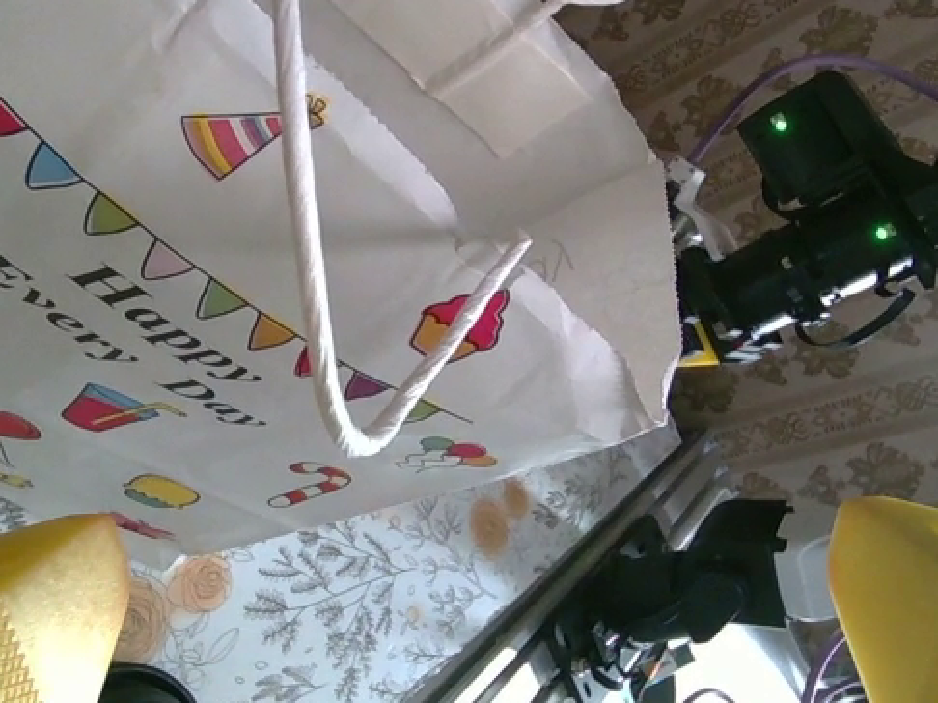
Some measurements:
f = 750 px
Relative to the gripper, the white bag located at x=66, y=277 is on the left.
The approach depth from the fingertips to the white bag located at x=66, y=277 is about 9 centimetres.
